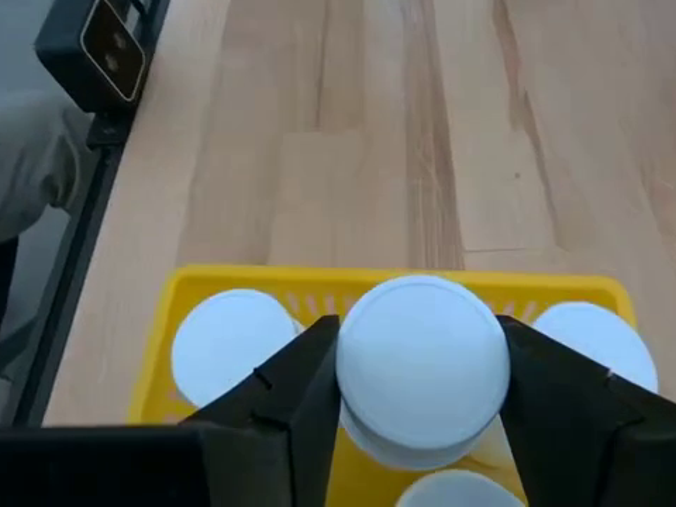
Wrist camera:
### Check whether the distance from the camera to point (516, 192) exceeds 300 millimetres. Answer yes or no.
no

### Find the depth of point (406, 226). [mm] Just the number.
223

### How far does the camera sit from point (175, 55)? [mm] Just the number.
303

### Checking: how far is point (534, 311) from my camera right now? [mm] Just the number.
141

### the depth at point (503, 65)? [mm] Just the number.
266

